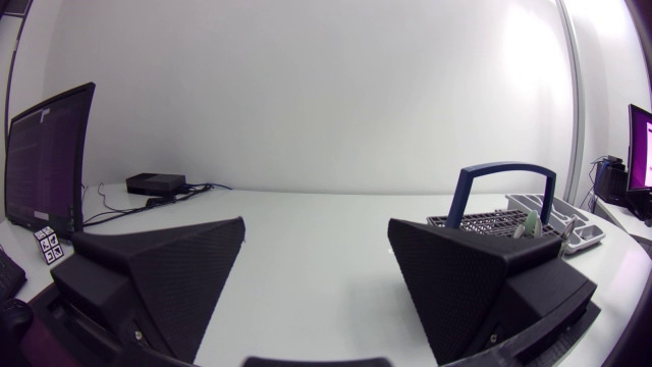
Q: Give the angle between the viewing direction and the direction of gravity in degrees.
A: 74°.
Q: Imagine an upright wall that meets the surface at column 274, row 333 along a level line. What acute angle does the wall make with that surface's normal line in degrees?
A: 0°.
